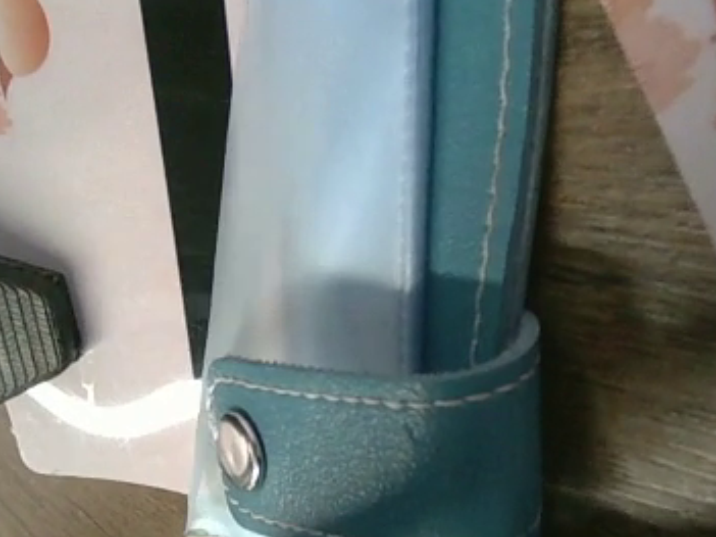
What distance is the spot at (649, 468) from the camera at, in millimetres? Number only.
75
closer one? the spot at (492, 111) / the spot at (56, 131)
spot at (492, 111)
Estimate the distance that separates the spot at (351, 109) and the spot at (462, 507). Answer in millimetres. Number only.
40
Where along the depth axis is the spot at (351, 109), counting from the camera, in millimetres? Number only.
81
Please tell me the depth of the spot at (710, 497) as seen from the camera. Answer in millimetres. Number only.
70
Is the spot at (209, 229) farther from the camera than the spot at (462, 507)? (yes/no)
yes
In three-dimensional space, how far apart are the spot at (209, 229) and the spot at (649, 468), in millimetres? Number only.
60
